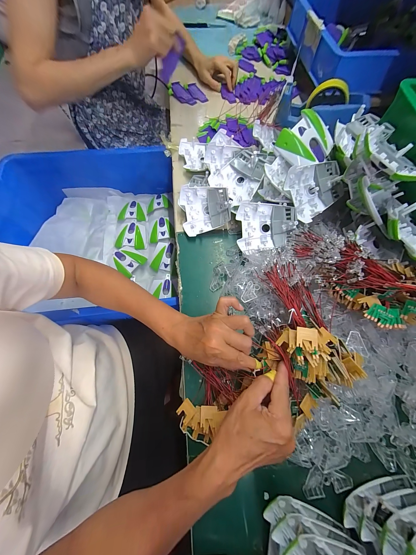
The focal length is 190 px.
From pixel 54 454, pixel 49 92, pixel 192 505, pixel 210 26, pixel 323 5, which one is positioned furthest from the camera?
pixel 210 26

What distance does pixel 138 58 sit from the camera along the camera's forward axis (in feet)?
1.38

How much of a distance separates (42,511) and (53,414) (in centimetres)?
9.7

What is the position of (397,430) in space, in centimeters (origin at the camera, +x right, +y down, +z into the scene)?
(27.8, 22.4, 27.9)

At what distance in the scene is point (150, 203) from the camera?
0.68 meters

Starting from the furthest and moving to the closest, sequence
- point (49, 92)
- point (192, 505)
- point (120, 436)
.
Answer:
point (49, 92), point (120, 436), point (192, 505)

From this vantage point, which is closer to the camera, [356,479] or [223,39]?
[356,479]

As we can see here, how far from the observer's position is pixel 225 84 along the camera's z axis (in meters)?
0.61

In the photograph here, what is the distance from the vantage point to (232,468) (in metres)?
0.20

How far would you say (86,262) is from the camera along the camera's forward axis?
342mm

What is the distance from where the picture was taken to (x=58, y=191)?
2.155 feet

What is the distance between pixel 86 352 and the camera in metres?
0.36

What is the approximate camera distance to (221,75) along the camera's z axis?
58.7 centimetres

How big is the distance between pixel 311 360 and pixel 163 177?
0.69m

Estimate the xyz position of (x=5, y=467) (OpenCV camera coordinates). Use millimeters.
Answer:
(-196, 184, 184)

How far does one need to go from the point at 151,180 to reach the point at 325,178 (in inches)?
21.69

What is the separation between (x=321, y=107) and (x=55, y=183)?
0.79 metres

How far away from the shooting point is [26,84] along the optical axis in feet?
1.29

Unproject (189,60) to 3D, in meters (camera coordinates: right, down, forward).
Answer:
(-0.058, -0.682, 0.598)

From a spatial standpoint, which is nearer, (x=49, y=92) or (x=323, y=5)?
(x=49, y=92)

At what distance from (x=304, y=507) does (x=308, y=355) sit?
192mm

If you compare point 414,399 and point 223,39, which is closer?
point 414,399

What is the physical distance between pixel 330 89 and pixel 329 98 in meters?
0.03
